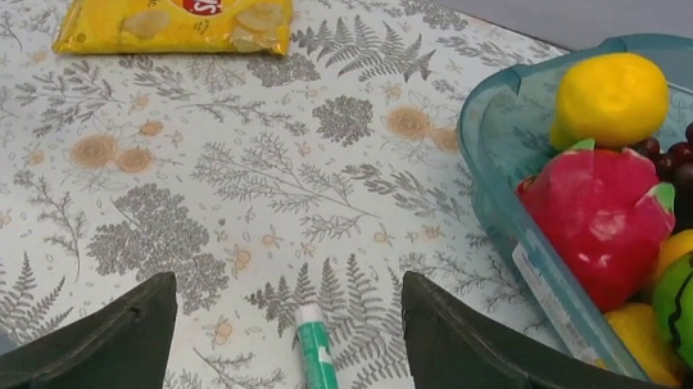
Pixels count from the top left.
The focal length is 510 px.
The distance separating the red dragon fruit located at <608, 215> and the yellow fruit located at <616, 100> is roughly 4.0 inches.
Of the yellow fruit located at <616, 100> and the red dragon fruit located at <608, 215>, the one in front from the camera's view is the red dragon fruit.
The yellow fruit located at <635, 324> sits 11.8 inches from the camera.
